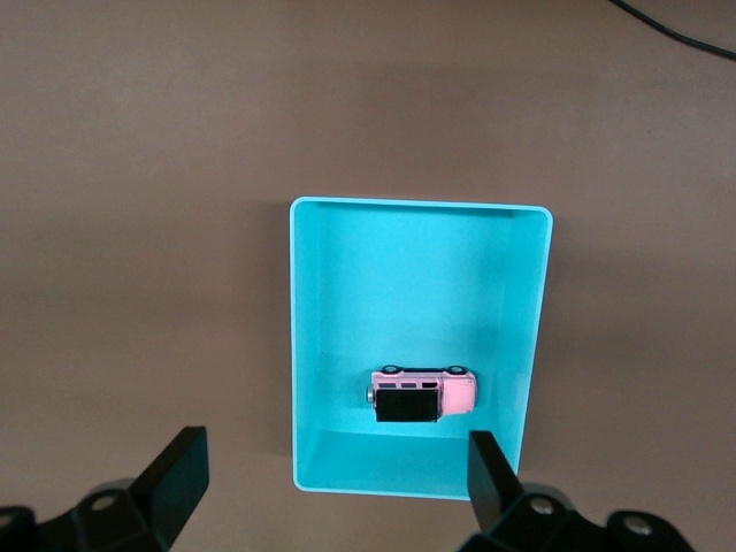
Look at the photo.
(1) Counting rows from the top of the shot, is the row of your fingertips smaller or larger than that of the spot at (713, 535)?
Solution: The row number is smaller for the fingertips.
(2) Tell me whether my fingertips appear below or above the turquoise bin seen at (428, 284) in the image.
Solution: The fingertips appear below the turquoise bin seen at (428, 284) in the image.
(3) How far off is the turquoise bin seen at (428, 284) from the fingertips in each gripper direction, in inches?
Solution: Travel 3.2 inches right, 0.4 inches up and 14.1 inches forward.
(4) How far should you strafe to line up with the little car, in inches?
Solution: Roughly 1.9 inches right.
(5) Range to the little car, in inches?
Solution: I'd say 19.1 inches.
